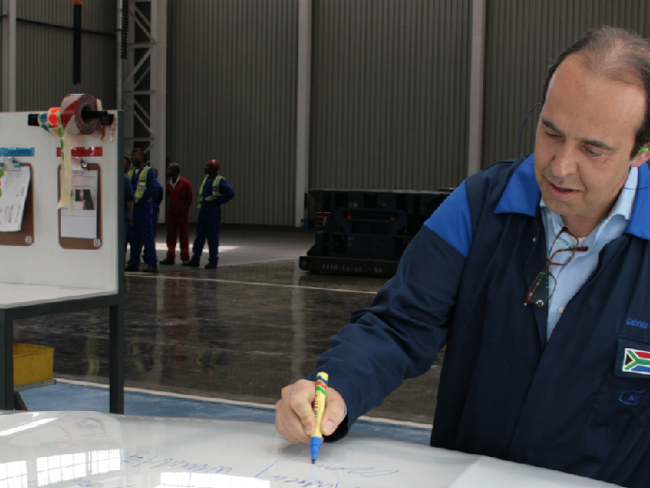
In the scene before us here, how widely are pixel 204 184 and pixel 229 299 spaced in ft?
11.0

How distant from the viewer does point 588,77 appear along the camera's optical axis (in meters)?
1.18

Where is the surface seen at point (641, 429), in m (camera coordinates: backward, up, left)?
(-1.34, -0.30, -0.52)

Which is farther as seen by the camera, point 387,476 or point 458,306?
point 458,306

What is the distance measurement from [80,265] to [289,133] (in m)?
15.0

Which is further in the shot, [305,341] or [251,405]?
[305,341]

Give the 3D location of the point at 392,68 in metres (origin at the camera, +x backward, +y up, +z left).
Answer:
(-17.15, 3.68, -1.42)

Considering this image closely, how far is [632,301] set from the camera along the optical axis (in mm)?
1290

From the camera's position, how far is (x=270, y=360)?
5541mm

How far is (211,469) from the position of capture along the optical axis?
1139 millimetres

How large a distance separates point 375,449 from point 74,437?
0.47 meters

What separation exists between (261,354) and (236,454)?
15.0 feet

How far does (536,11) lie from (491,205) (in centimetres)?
1541

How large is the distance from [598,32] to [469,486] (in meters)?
0.69

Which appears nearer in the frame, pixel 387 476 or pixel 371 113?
pixel 387 476

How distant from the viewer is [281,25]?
18.1 metres

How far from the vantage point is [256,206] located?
18.9 m

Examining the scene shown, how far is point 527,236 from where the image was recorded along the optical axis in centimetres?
137

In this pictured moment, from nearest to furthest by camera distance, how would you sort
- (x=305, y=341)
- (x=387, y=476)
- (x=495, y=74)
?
(x=387, y=476), (x=305, y=341), (x=495, y=74)

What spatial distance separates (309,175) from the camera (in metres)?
18.2

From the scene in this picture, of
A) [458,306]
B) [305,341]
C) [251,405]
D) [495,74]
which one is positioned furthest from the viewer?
[495,74]

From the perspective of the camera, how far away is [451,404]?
1.45m

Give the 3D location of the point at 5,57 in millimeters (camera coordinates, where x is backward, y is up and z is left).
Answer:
(-16627, 3828, 6576)
